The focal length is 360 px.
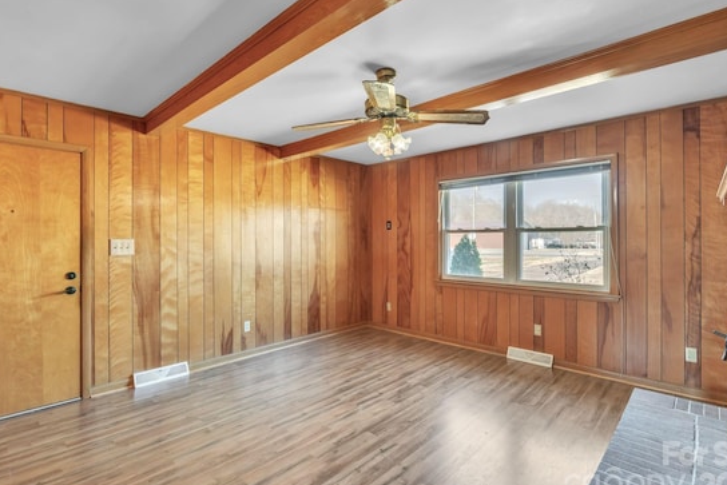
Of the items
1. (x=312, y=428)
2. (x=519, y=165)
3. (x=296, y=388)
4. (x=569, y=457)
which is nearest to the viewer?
(x=569, y=457)

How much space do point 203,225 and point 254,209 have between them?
0.59 m

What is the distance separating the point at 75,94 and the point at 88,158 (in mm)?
521

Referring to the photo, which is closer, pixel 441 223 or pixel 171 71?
pixel 171 71

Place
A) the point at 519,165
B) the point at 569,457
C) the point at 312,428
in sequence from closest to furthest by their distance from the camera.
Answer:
1. the point at 569,457
2. the point at 312,428
3. the point at 519,165

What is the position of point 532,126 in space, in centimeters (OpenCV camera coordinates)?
(162, -111, 339)

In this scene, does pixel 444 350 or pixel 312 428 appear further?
pixel 444 350

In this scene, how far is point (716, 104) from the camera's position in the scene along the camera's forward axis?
270cm

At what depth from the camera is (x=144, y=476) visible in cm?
203

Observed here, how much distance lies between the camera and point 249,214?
4.08m

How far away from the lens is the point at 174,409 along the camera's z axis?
2811mm

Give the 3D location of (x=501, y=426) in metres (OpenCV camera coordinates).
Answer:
(0.94, 1.25, 2.46)

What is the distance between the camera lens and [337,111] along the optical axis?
3.04 metres

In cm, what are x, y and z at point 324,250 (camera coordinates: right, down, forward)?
(-51, 10, 485)

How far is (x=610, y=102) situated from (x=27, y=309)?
4.77 meters

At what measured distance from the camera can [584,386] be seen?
307 cm

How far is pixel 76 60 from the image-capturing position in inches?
87.7

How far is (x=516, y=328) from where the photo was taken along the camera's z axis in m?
3.83

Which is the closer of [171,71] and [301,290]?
[171,71]

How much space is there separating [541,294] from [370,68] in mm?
2777

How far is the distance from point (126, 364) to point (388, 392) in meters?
2.29

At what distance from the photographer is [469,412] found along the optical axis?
2.67 metres

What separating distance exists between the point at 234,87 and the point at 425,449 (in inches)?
98.4
